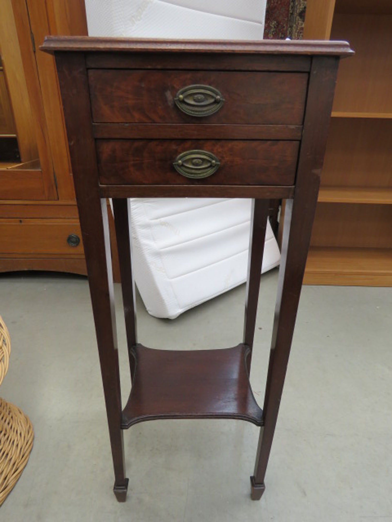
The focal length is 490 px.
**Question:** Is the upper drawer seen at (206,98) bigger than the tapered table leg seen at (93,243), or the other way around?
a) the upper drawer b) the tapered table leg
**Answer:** b)

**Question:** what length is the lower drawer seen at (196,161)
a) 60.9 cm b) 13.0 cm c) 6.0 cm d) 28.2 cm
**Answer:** d)

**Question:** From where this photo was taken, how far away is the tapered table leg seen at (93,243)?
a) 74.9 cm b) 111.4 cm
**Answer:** a)

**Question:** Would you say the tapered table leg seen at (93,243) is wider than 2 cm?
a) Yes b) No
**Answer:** a)

